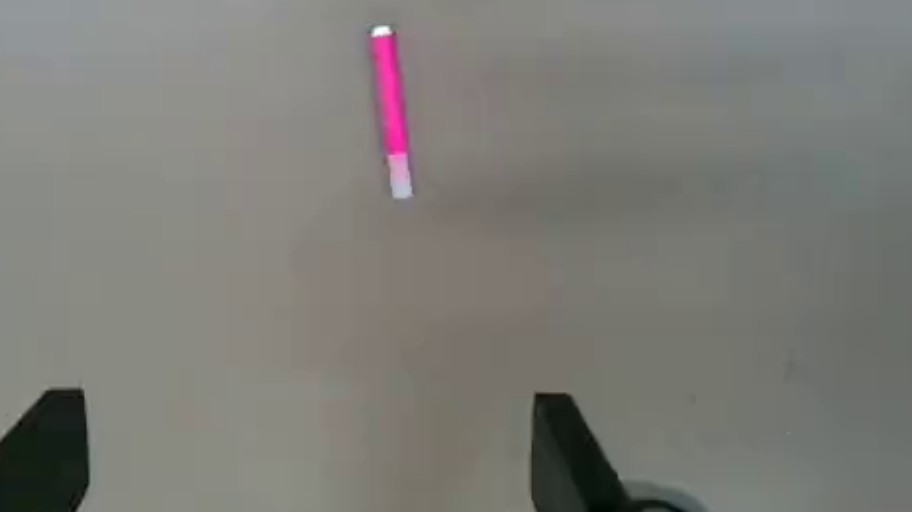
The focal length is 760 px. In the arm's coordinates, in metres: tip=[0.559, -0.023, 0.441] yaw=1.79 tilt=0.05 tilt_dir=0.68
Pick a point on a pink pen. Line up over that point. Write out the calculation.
Pink pen: pixel (391, 110)
Going straight down, the gripper lands at: (340, 124)
Error right in the image ≈ 0.039 m
Error up in the image ≈ 0.012 m
Image right, in the arm's axes = (cos(yaw), sin(yaw)) = (cos(1.79), sin(1.79)) = (-0.217, 0.976)
Image up, in the arm's axes = (-sin(yaw), cos(yaw)) = (-0.976, -0.217)
Move = error right * image right + error up * image up = 0.039 * (-0.217, 0.976) + 0.012 * (-0.976, -0.217) = (-0.020, 0.035) m
New position = tip + move = (0.559, -0.023) + (-0.020, 0.035) = (0.539, 0.012) m
Length of the move = sqrt((-0.020)^2 + 0.035^2) = 0.040 m
Lined up to begin with (within 0.02 m)? 0.040 >= 0.02, so no
